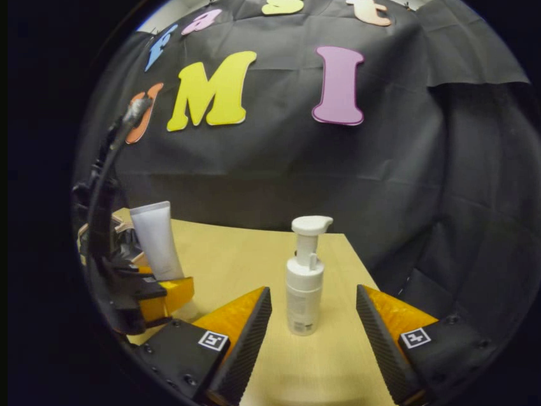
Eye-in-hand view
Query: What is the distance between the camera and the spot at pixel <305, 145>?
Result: 68.9 centimetres
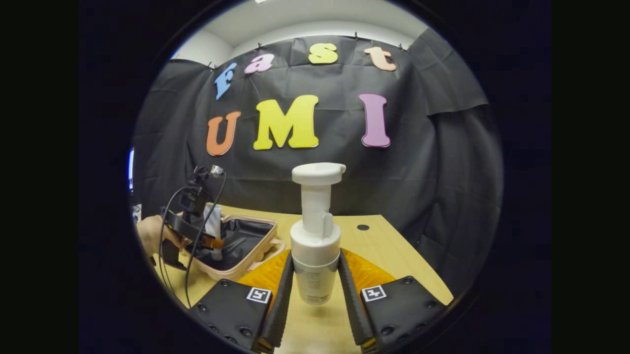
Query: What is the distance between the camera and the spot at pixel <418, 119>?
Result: 71.0 centimetres
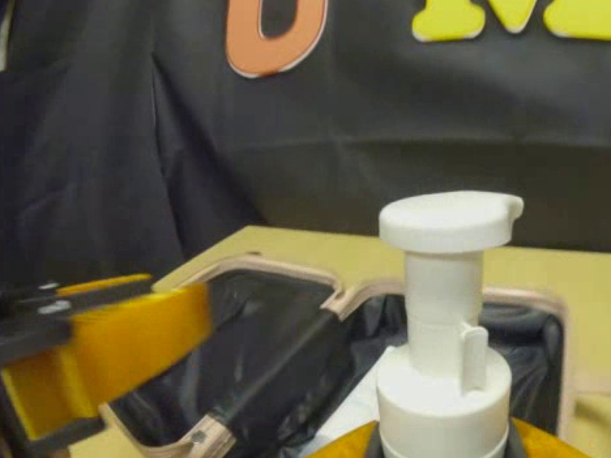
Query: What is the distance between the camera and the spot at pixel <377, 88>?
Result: 65.4 centimetres
